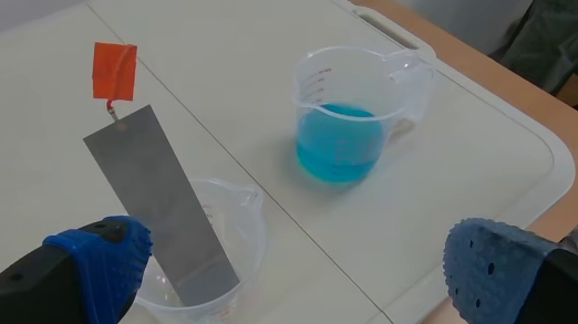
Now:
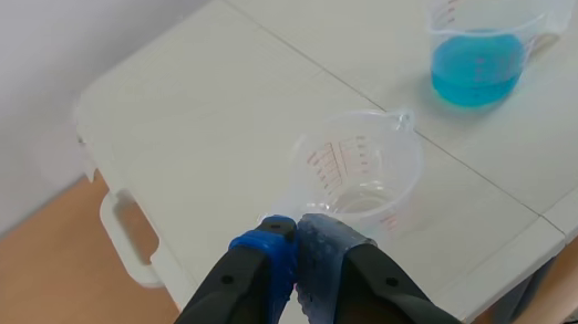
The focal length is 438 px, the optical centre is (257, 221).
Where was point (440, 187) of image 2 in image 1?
[289, 266]
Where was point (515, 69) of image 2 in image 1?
[373, 153]
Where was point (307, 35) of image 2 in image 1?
[176, 70]
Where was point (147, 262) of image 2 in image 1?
out of view
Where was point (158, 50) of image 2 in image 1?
[0, 47]
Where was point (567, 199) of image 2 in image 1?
[406, 295]
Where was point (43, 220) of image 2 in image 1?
out of view
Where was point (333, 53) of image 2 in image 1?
[201, 95]
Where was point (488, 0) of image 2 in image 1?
[357, 78]
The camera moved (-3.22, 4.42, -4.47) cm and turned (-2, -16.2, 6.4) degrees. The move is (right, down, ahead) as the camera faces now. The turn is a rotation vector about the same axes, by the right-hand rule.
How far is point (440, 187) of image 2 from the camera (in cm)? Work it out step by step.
Same point in image 1: (289, 266)
Lens distortion: small
Corrected for the turn = (289, 266) rotated by (2, 16.2, -6.4) degrees = (424, 242)
Disparity in y = 242 − 187 = 55 px
Pixels from centre = 242 − 221 = 21 px
Depth = (focal length × move down − pixels from centre × move ahead) ÷ disparity = (438 × 4.42 − 21 × (-4.47)) ÷ 55 = (1935.96 − (-93.87)) ÷ 55 = 2029.83 ÷ 55 = 36.9 cm
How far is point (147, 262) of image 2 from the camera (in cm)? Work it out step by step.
Same point in image 1: out of view, so can't triangulate
Estimated depth ≈ 44.3 cm
